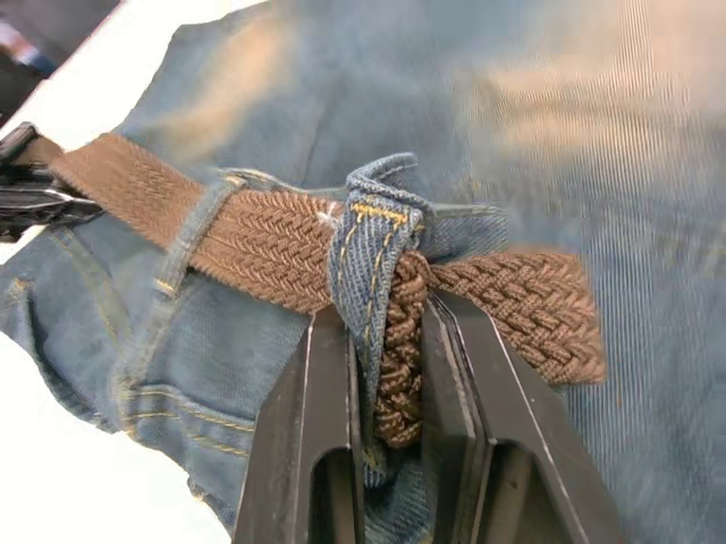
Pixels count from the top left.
> What distance separates point (182, 59) from the camera? Round it. Reply in plain English.
Measured from the camera, point (182, 59) is 29 cm away.
> Looking at this photo, would you say point (176, 75) is nearer to the camera than point (300, 160)?
no
> Along the viewing direction, how far away is point (355, 396)? Round it. Reply in plain English.
Relative to the camera, point (355, 396) sits at a depth of 6 cm.
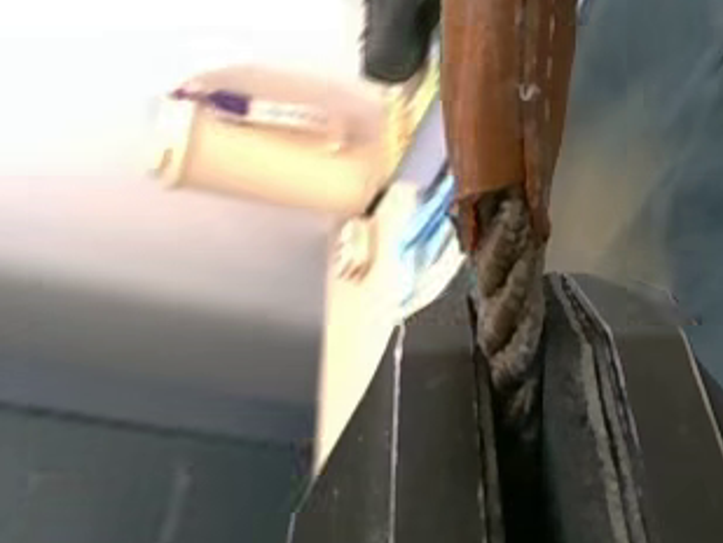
> What distance separates point (696, 417) from the camera? Round it. Reply in plain English.
Measured from the camera, point (696, 417) is 7 cm away.
> Looking at this photo, would you say point (635, 312) is nearer to the camera than point (15, 139)?
yes
> Along the viewing direction, how far away is point (375, 136)? Round it. Reply in plain English.
Relative to the camera, point (375, 136) sits at a depth of 84 cm.
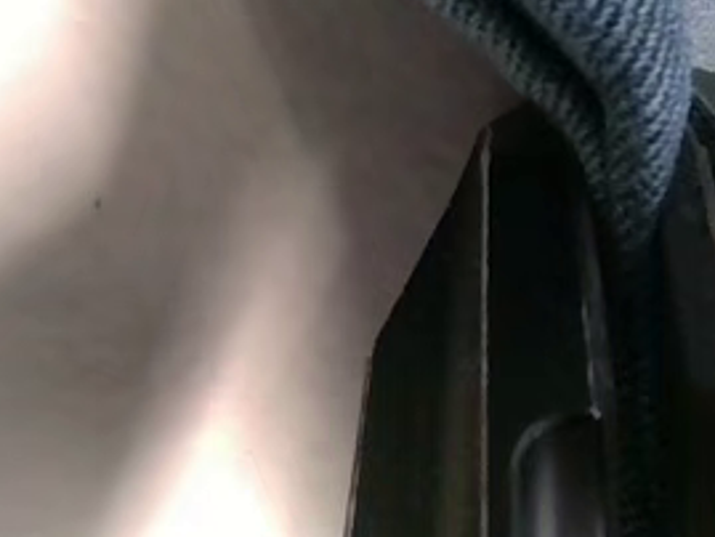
> What distance separates point (221, 150) from the camera? Round it. Reply in plain English.
Measured from the camera, point (221, 150) is 9 cm away.
> Looking at this photo, would you say point (115, 248) is nearer to the camera than point (402, 431)?
no
> Along the viewing direction, how far away is point (514, 299)? Round it. Reply in plain English.
Relative to the camera, point (514, 299) sits at a depth of 6 cm.
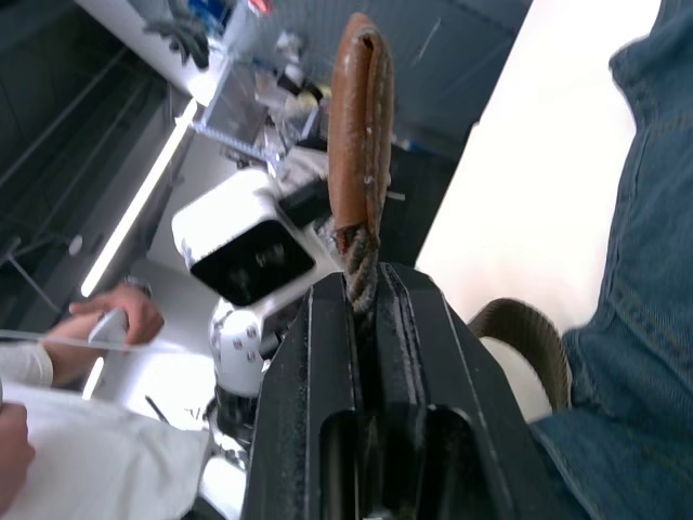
> What distance separates point (364, 223) from the camera? Round it. Reply in plain English.
Measured from the camera, point (364, 223) is 7 cm away.
> Looking at this photo, would you say point (259, 193) is nearer to the camera than point (347, 44)?
no
> Along the viewing direction, how far away is point (214, 267)? Round it. Reply in plain English.
Relative to the camera, point (214, 267) sits at a depth of 17 cm.
